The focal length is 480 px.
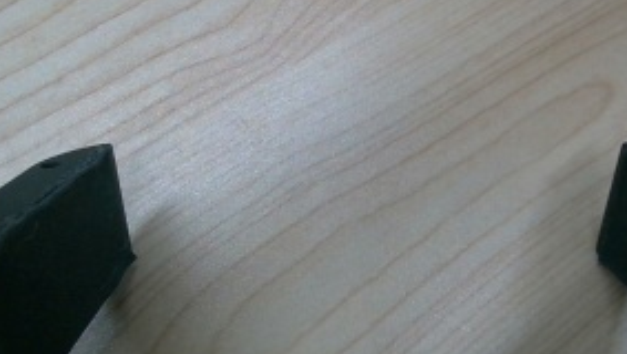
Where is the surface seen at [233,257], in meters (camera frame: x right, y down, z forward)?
(-0.016, 0.016, 0.097)

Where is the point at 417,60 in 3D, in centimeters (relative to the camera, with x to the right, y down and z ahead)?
(2.5, -2.8, 11.3)

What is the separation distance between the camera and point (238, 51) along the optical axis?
115 mm

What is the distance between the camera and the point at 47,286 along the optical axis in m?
0.065

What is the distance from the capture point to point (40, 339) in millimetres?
64

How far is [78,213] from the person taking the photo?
0.072 m

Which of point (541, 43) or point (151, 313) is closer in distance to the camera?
point (151, 313)

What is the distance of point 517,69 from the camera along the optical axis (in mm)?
112

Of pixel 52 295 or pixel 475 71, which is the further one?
pixel 475 71

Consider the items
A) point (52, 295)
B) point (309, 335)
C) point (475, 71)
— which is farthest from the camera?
point (475, 71)

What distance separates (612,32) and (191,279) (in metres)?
0.115

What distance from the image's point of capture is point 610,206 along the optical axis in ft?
0.266

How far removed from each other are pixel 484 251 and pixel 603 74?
0.055 meters

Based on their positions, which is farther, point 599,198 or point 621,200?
point 599,198

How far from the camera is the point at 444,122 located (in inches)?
4.23

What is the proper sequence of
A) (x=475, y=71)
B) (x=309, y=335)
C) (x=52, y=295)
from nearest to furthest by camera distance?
1. (x=52, y=295)
2. (x=309, y=335)
3. (x=475, y=71)

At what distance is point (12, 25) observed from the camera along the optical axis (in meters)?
0.118

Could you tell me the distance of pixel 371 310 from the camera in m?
0.093

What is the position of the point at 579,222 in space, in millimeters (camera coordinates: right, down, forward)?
(56, 10, 98)

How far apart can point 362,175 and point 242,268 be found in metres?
0.032

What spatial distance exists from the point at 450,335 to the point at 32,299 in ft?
0.229

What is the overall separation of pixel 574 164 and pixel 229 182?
0.075 m

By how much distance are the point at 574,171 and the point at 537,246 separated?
0.066ft
